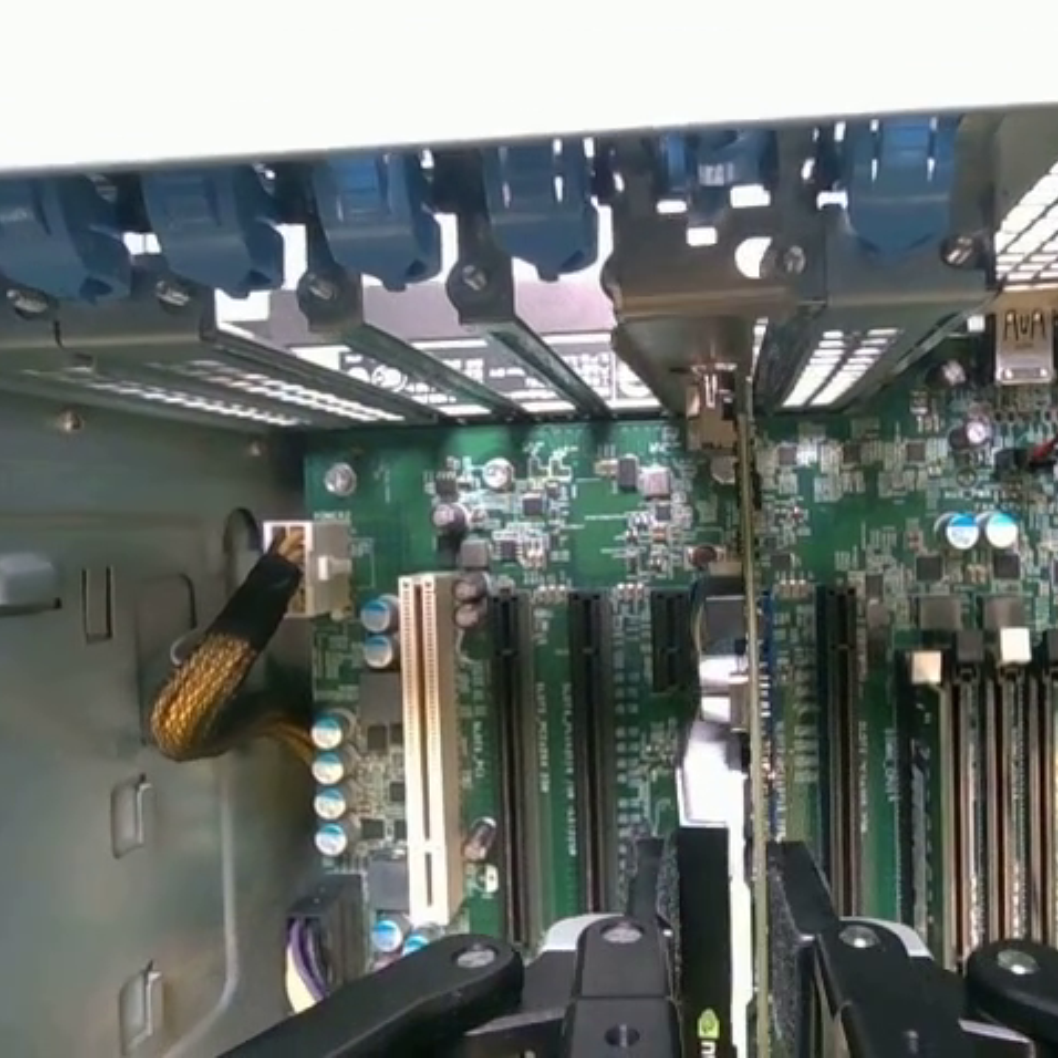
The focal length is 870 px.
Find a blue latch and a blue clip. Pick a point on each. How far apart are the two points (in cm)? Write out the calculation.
Blue latch: pixel (375, 195), depth ≈ 9.8 cm
Blue clip: pixel (213, 218), depth ≈ 10.0 cm
Offset across the image ≈ 2.0 cm
Depth offset = 10.0 - 9.8 = 0.2 cm
Total distance = sqrt(offset across the image^2 + depth offset^2) = sqrt(2.0^2 + 0.2^2) = 2.0 cm
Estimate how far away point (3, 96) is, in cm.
7.3
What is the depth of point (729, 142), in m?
0.098
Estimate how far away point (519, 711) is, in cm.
22.3
